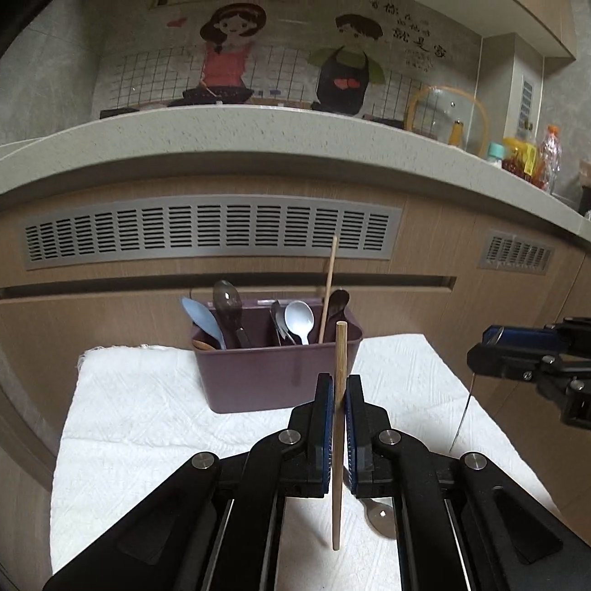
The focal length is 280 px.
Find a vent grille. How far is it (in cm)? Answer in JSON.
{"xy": [203, 224], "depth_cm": 30.8}
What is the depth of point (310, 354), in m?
0.29
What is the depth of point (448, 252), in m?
0.45
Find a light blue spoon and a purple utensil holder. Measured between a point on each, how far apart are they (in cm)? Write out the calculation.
Light blue spoon: pixel (195, 310), depth ≈ 27.8 cm
Purple utensil holder: pixel (268, 376), depth ≈ 29.3 cm
Offset across the image ≈ 10.7 cm
Depth offset = 29.3 - 27.8 = 1.5 cm
Total distance = √(offset across the image² + depth offset²) = √(10.7² + 1.5²) = 10.8 cm
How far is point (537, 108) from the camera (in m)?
0.67
